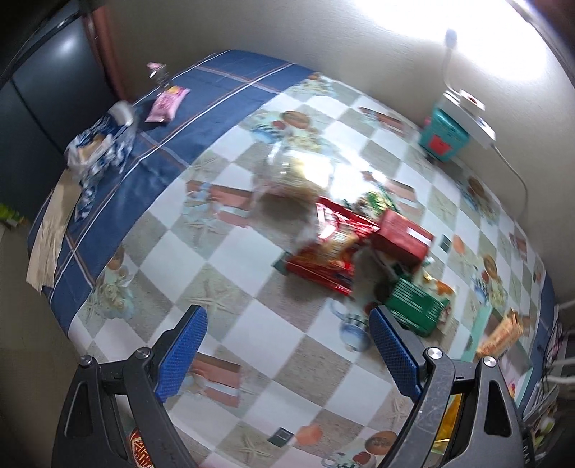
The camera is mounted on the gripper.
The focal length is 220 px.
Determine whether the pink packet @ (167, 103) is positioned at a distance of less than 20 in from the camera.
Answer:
Yes
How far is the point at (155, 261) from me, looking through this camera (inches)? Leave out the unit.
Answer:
8.9
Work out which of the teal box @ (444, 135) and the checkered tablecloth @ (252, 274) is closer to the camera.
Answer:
checkered tablecloth
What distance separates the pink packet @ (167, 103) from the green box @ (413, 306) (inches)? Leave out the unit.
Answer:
18.1
